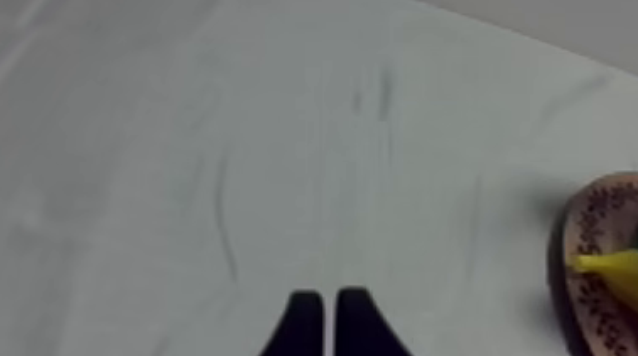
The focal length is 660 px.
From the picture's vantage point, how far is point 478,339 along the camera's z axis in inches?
14.10

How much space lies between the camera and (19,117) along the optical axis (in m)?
0.397

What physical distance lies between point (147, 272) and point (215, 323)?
0.047 meters

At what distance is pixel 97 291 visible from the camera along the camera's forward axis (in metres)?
0.322

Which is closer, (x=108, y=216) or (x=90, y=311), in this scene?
(x=90, y=311)

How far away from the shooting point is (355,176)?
1.434 feet

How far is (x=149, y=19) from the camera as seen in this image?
515 millimetres

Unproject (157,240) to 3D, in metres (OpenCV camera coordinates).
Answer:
(-0.090, 0.035, 0.356)

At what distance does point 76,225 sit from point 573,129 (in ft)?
1.416

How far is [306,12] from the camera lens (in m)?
0.585

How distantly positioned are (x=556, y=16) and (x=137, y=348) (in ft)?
1.859

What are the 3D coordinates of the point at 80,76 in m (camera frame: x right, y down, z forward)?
(-0.171, -0.072, 0.442)

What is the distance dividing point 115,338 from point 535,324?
0.243 m

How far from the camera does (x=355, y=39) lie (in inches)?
22.45

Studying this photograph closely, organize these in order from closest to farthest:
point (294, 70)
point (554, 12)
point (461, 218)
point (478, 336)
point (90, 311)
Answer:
point (90, 311), point (478, 336), point (461, 218), point (294, 70), point (554, 12)

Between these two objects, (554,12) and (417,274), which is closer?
(417,274)

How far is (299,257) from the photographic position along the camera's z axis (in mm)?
376
